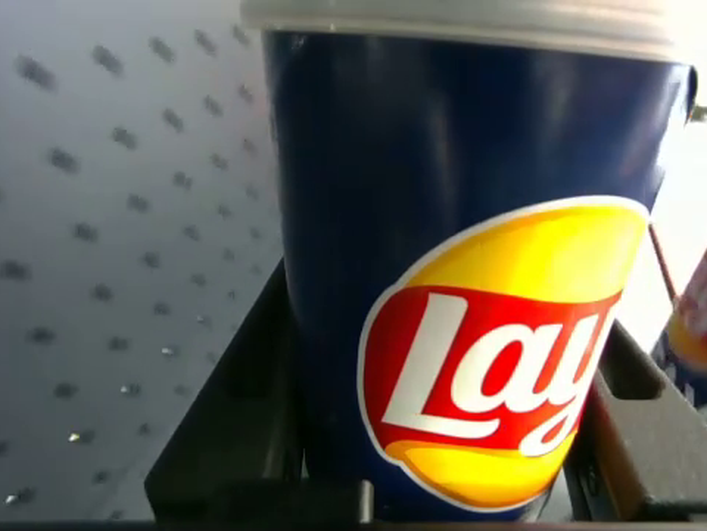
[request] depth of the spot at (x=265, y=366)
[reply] 8.4 cm from the camera.
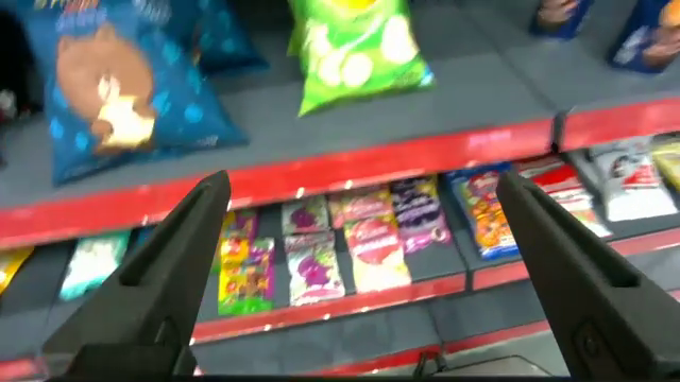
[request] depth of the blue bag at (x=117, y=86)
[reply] 32.8 cm from the camera.
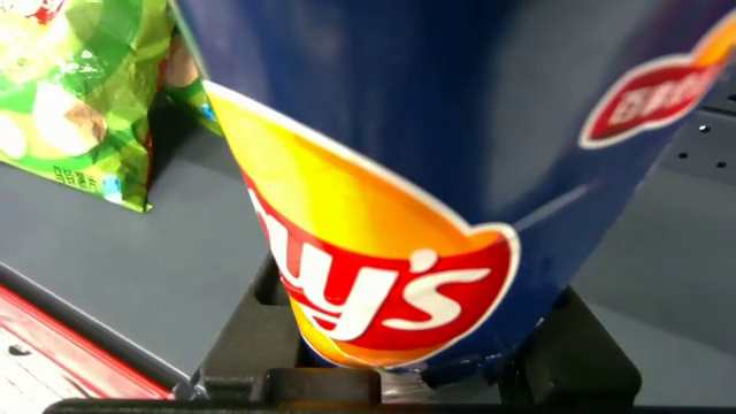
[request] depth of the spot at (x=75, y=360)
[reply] 22.7 cm from the camera.
